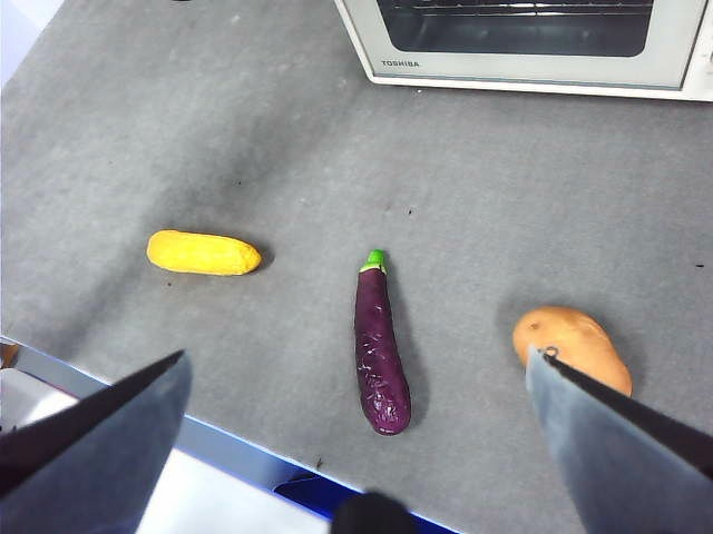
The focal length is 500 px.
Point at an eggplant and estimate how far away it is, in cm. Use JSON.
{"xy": [379, 350], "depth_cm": 41.1}
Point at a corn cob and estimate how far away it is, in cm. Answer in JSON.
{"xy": [203, 251], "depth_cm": 50.5}
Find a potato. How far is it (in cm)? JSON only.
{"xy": [570, 346], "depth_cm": 35.2}
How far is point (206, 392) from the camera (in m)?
0.488
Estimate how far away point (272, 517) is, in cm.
42.4
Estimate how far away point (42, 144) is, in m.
0.728
